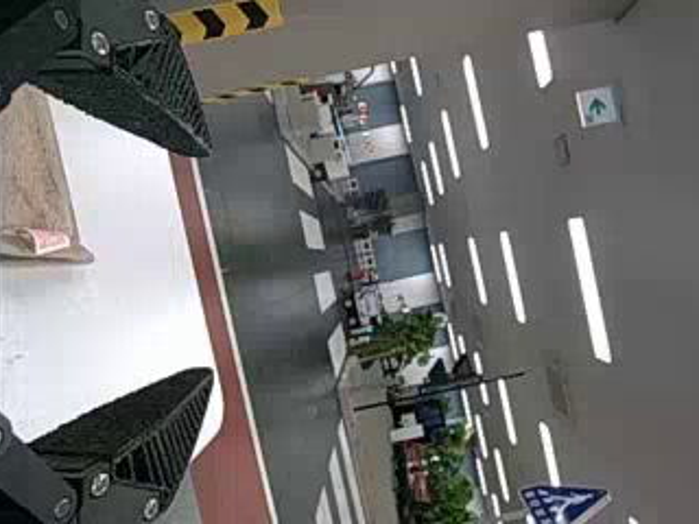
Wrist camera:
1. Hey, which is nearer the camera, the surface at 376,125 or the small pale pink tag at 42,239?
In the depth comparison of the surface at 376,125 and the small pale pink tag at 42,239, the closer one is the small pale pink tag at 42,239.
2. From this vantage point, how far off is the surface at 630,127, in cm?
The surface at 630,127 is at a depth of 281 cm.
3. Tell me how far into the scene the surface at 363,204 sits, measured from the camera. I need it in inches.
Relative to the camera, the surface at 363,204 sits at a depth of 392 in.
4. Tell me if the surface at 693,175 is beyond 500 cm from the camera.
Nope
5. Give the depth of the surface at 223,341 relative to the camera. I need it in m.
The z-distance from the camera to the surface at 223,341 is 2.97 m.
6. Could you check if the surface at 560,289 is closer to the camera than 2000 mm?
Nope
